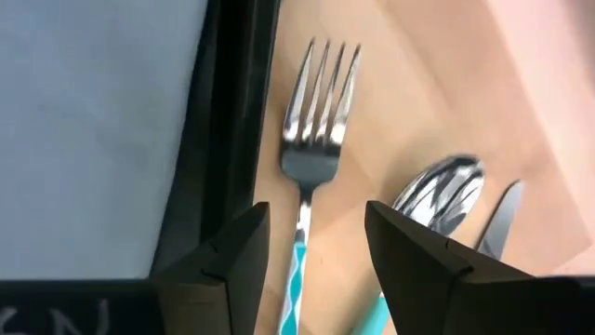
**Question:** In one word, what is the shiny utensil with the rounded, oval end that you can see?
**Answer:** Spoon

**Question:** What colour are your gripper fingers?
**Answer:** Black

**Question:** What's the range from the camera to the surface at <408, 48> in millimeters? Answer in a sentence.
**Answer:** From the viewpoint of this photo, the surface at <408, 48> is 139 millimetres away.

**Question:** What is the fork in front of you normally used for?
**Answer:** It is used for picking up and eating food.

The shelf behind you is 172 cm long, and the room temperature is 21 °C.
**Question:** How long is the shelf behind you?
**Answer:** The shelf behind me is 172 cm long.

